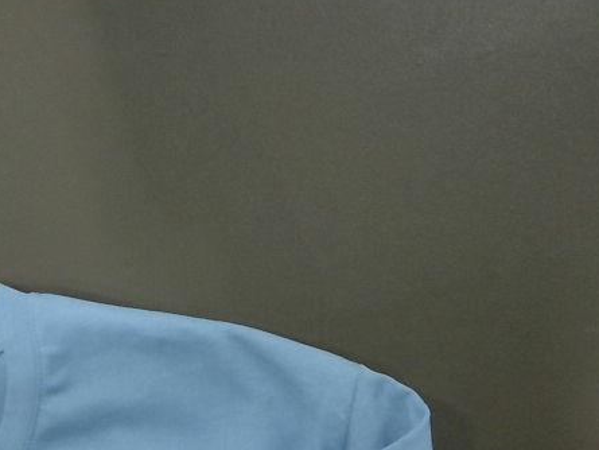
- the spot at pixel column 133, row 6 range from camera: 26.7 centimetres
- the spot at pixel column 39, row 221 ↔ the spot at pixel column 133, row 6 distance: 10.3 centimetres
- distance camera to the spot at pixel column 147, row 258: 26.3 centimetres
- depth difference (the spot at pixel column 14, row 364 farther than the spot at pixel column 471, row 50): 4.4 centimetres
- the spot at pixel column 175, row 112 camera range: 26.2 centimetres
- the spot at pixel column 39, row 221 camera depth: 27.7 centimetres
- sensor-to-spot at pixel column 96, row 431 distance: 26.6 centimetres
